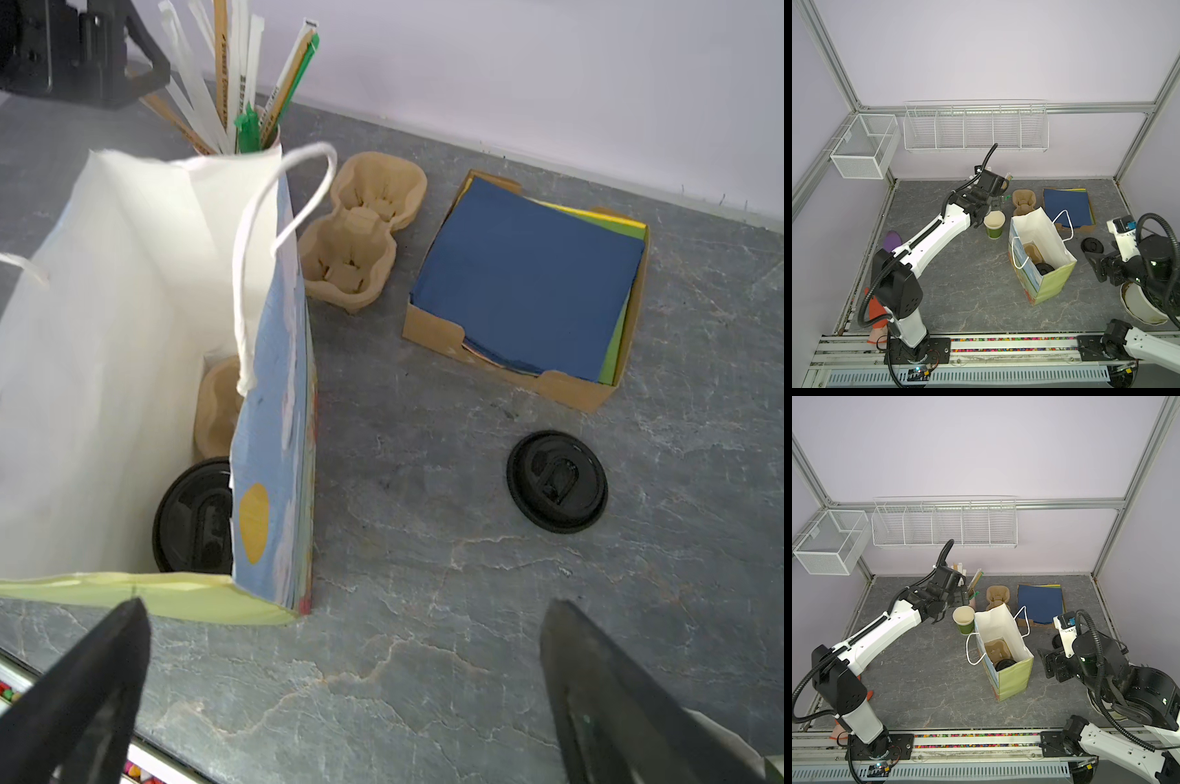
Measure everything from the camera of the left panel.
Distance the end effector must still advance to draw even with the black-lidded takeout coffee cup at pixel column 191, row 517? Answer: 17.1 cm forward.
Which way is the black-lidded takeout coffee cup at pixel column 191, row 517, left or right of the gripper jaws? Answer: My answer: left.
